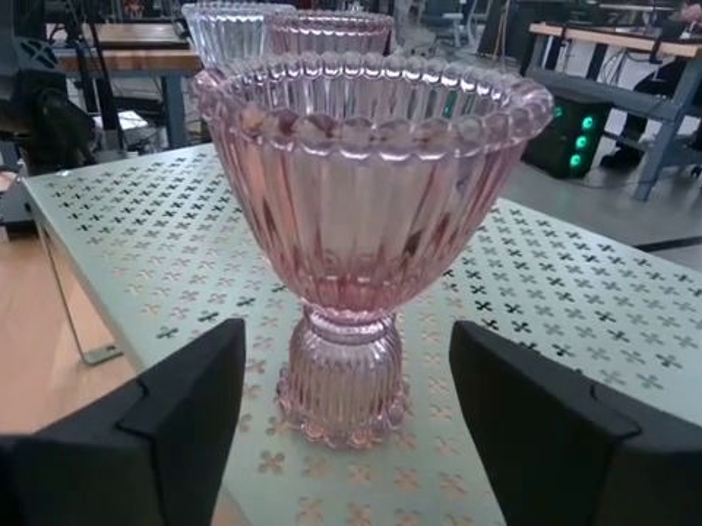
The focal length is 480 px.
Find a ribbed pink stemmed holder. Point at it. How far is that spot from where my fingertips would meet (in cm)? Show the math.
Where the fingertips would meet: pixel (356, 341), depth ≈ 10.9 cm
Ribbed pink stemmed holder: pixel (319, 31), depth ≈ 23.3 cm
Ahead = object depth - fingertip depth = 23.3 - 10.9 = 12.4 cm
Right of the fingertips ≈ -0.6 cm
Down from the fingertips ≈ -13.1 cm
Distance = √(ahead² + right² + down²) = √(12.4² + (-0.6)² + (-13.1)²) = 18.0 cm
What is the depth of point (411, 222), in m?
0.08
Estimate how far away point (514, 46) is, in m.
3.60
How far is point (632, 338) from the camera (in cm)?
16.7
